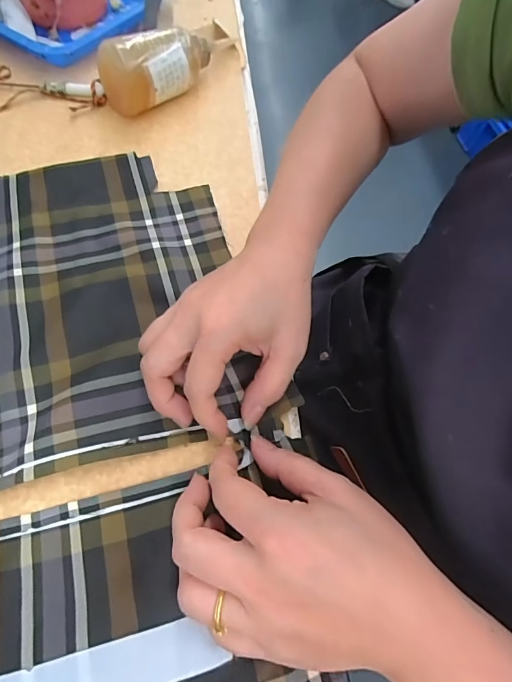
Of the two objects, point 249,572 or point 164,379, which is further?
point 164,379

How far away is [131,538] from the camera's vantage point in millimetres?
233

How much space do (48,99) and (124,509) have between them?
0.41 m

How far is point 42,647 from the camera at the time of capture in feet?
0.67

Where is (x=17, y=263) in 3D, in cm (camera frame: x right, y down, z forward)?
(-19.1, -6.2, 28.9)

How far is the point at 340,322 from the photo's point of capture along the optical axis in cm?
36.6

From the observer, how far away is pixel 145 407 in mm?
262

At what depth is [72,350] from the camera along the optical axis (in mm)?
273

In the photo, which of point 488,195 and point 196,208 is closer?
point 488,195

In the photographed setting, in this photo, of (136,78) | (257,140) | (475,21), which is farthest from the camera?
(257,140)

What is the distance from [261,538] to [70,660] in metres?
0.12

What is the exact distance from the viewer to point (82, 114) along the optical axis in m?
0.38

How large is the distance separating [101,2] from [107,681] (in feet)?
2.12

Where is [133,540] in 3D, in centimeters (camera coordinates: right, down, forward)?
(-7.3, 11.5, 23.3)

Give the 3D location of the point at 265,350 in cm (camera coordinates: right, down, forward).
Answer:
(0.4, 0.5, 24.7)

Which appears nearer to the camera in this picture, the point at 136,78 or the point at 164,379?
the point at 164,379

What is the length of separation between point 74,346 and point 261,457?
152 mm

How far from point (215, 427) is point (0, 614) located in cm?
15.0

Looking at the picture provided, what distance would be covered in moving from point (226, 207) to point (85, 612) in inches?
11.95

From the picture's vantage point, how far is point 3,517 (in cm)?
22.6

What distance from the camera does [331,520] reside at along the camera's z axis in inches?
7.66

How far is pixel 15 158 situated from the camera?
1.123 feet

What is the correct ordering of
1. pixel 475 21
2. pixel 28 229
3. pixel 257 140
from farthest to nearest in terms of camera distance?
pixel 257 140
pixel 28 229
pixel 475 21
